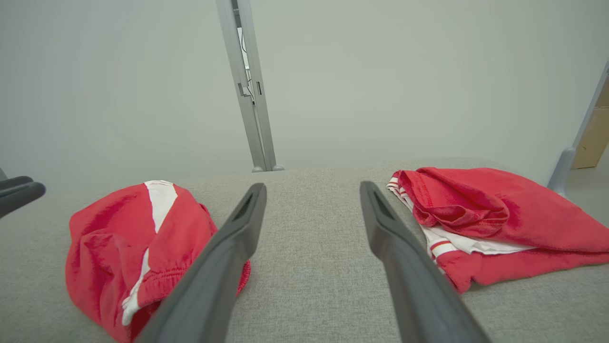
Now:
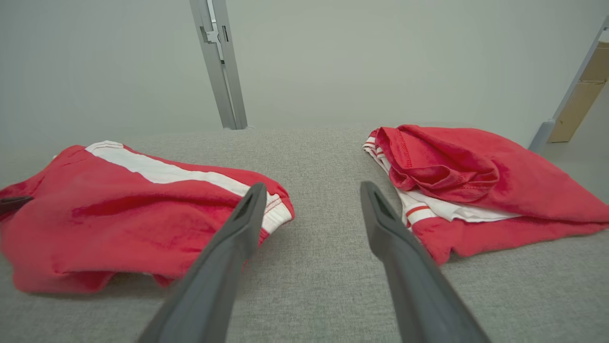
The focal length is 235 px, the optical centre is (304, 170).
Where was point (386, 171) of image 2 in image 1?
[410, 209]
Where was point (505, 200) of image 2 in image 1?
[517, 234]
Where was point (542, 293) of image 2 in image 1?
[557, 317]
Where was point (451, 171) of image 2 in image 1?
[466, 210]
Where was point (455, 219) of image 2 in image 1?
[473, 252]
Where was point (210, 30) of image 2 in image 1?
[246, 85]
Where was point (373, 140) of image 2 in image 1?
[396, 180]
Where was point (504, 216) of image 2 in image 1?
[519, 248]
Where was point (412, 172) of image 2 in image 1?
[433, 211]
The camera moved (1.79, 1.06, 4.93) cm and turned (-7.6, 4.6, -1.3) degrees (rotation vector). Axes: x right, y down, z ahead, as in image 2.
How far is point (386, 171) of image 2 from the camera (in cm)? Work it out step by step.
In image 1: (410, 209)
Lens distortion: small
Without the rotation = (410, 209) rotated by (7.6, -4.6, 1.3) degrees = (386, 179)
Parallax in y = 179 - 171 = 8 px, too small to triangulate
Depth by eye ~ 27.2 cm
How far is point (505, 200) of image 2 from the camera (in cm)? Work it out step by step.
In image 1: (517, 234)
Lens distortion: too large to triangulate
Depth by eye ~ 19.3 cm
